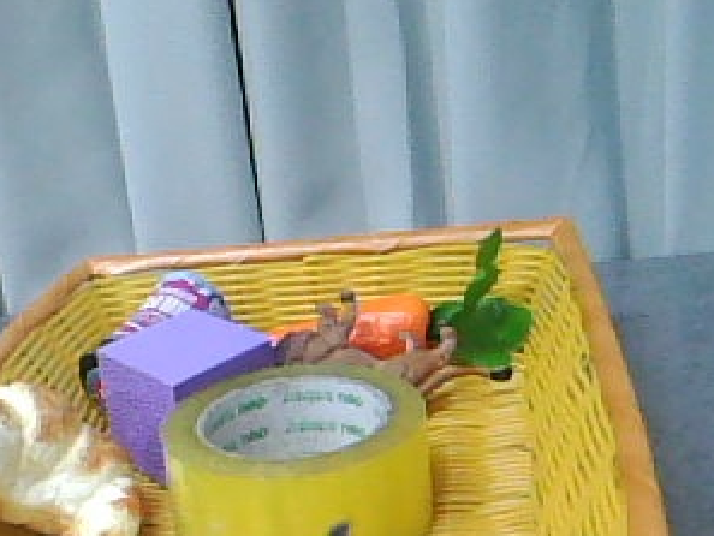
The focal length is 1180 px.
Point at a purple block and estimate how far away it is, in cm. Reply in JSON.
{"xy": [179, 378], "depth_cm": 51.8}
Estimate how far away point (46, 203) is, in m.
0.793
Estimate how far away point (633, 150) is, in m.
0.763
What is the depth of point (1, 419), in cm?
48.1
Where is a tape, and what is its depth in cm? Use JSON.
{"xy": [299, 469], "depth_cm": 44.6}
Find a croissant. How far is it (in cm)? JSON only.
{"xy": [27, 469], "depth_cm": 48.7}
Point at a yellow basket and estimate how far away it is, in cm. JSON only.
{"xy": [592, 419], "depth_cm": 44.3}
